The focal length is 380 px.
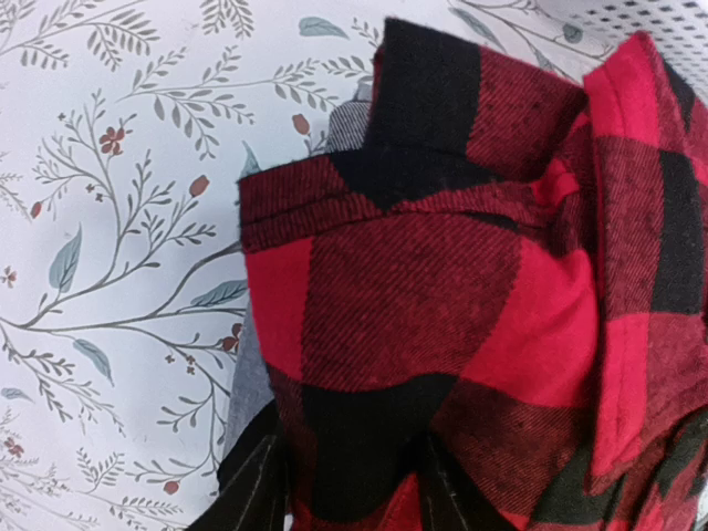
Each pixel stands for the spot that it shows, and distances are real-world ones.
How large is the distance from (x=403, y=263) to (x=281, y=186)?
0.026 metres

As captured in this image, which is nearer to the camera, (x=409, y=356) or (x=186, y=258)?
(x=409, y=356)

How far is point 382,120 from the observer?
7.9cm

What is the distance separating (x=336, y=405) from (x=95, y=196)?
141 millimetres

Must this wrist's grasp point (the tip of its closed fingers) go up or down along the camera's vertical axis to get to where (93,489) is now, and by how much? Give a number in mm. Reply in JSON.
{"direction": "down", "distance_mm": 75}

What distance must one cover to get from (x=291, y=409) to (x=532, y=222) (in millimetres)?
65

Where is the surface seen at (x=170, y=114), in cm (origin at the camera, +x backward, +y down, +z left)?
(-14.2, -6.3, 7.7)

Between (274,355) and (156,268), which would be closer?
(274,355)

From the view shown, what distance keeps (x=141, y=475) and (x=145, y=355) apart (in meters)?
0.070

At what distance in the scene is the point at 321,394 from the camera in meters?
0.070

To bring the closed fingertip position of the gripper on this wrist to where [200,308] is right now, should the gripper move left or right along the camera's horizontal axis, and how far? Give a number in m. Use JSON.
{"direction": "left", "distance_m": 0.065}

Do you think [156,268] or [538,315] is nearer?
[538,315]

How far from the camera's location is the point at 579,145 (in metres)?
0.077

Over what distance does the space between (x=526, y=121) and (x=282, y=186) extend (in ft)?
0.200

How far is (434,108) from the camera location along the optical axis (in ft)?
0.261

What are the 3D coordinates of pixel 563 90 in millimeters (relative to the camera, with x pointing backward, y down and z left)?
(-80, -44, -55)

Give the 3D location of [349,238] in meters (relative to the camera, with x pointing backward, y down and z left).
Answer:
(-0.066, -0.004, 0.000)

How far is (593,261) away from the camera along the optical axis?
74 mm

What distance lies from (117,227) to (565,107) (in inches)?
6.69

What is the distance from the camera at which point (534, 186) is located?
0.270 ft

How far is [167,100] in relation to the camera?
0.461ft

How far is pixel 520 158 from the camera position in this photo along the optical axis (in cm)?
8.4

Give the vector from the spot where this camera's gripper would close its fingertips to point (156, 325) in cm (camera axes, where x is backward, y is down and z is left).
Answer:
(-5.5, -2.3, 8.6)

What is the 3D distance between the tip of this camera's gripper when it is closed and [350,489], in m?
0.017

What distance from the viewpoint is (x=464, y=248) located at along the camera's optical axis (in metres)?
0.068
